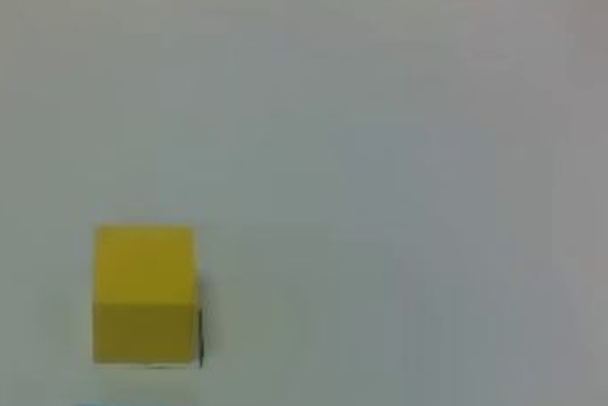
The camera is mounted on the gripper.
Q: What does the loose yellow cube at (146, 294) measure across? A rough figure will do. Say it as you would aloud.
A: three centimetres
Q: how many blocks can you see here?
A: There is one block.
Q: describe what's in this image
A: A yellow block sits toward the lower left of a plain, pale grey surface, with thin dark marks beside its lower right edge.
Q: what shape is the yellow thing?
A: a cube-like block
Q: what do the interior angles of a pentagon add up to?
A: They add up to 540 degrees.
